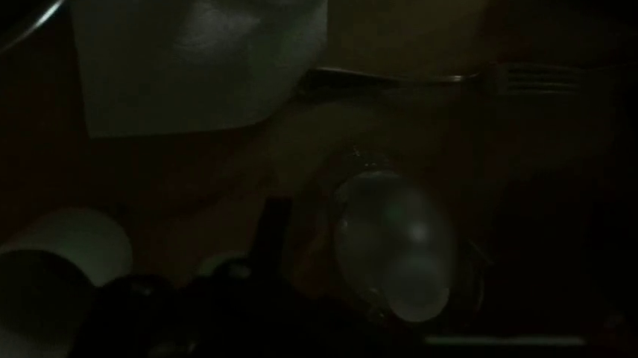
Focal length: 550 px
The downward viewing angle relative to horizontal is 74°.
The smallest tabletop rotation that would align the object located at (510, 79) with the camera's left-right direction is 0°.
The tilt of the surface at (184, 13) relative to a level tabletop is 5°.
